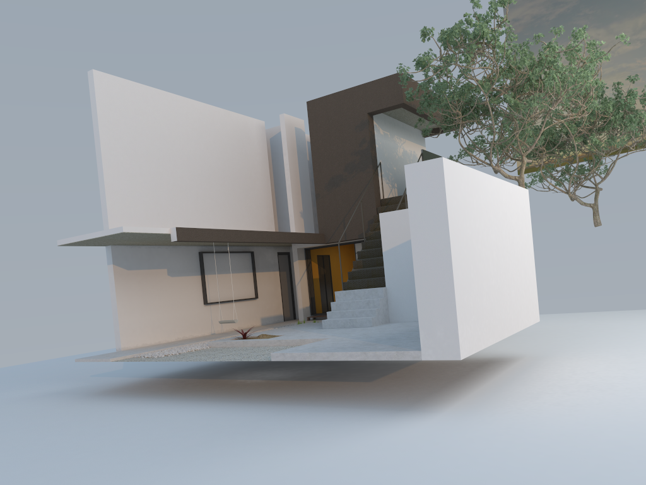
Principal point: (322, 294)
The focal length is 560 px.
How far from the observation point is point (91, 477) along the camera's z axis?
5458 mm

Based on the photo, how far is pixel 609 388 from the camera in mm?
7135

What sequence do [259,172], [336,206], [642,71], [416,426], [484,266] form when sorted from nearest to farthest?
[416,426]
[484,266]
[336,206]
[259,172]
[642,71]

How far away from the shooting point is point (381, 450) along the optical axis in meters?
5.44

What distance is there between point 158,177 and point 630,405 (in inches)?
409

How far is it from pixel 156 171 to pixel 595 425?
34.2 ft

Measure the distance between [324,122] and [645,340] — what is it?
8.97m

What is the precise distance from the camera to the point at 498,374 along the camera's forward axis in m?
8.76

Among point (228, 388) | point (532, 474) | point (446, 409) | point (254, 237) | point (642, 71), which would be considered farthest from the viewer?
point (642, 71)

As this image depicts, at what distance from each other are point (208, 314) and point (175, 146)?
160 inches

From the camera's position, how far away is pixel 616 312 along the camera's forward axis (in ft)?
54.7

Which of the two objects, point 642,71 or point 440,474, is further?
point 642,71

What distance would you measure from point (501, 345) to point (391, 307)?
2.60 meters

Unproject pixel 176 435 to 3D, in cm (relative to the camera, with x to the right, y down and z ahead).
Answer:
(-179, 171, 681)

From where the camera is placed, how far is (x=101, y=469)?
18.7 ft

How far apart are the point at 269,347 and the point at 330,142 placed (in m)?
6.66

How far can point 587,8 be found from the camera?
2140 cm

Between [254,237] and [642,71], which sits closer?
[254,237]

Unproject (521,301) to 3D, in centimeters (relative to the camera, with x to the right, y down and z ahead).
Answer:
(320, 10, 899)

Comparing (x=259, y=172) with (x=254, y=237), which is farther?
(x=259, y=172)

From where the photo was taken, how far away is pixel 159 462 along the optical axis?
575 cm

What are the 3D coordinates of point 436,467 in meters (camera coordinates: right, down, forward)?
(0.98, 1.49, 4.83)

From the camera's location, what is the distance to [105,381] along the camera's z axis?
1228 centimetres
